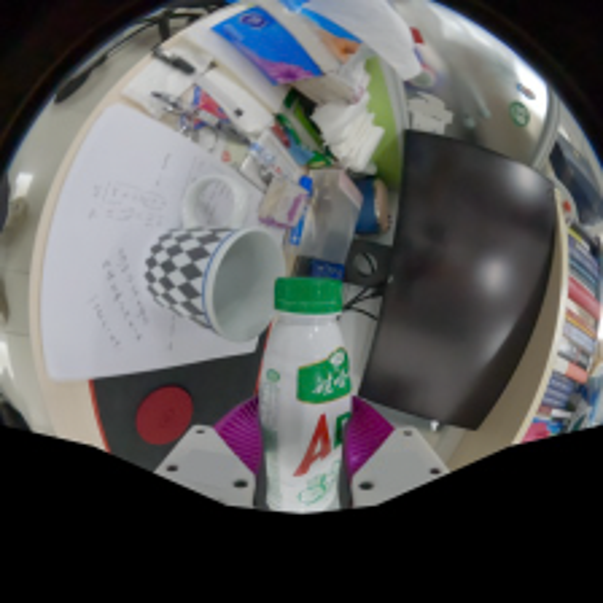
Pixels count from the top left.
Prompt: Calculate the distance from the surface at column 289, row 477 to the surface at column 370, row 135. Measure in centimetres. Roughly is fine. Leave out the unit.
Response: 44

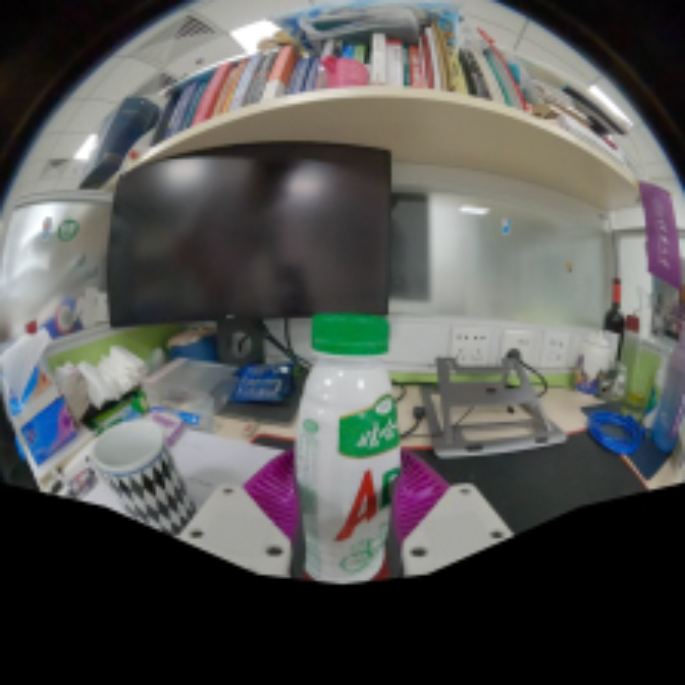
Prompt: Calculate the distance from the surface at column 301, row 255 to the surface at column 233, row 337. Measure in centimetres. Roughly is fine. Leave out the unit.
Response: 22

